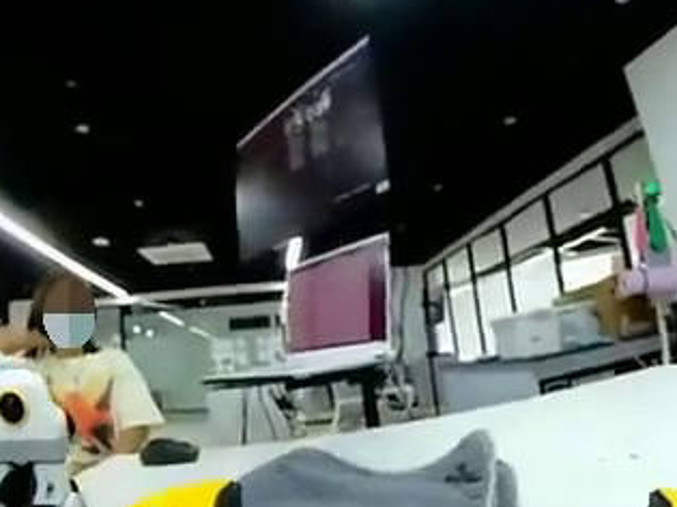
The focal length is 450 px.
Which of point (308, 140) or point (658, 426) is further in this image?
point (308, 140)

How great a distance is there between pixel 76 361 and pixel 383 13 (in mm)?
2301

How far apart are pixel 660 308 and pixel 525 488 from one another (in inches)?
91.02

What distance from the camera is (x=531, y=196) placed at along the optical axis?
4.80m

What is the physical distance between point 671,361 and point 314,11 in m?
2.88

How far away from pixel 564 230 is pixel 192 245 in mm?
4206

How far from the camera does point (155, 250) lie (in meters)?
5.17

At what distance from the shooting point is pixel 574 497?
26.3cm

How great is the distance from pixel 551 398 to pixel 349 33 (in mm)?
2402

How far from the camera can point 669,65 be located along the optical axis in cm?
214.6

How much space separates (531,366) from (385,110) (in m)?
1.76

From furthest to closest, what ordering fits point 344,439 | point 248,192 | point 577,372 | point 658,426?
point 577,372 → point 248,192 → point 344,439 → point 658,426

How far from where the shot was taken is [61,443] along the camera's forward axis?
285 mm

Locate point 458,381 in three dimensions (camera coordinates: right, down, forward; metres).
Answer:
(0.763, 0.828, 2.779)

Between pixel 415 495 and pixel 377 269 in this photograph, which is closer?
pixel 415 495

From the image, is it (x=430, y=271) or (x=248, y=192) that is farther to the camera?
(x=430, y=271)

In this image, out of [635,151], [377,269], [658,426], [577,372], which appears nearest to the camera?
[658,426]

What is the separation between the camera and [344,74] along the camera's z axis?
0.94 metres

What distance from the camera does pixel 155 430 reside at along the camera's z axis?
119.8cm

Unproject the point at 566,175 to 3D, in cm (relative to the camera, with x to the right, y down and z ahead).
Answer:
(227.7, -84.0, 416.6)

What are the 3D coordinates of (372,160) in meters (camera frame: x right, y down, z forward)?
(0.062, -0.179, 0.857)

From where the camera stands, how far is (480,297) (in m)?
5.70

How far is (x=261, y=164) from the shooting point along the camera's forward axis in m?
1.19
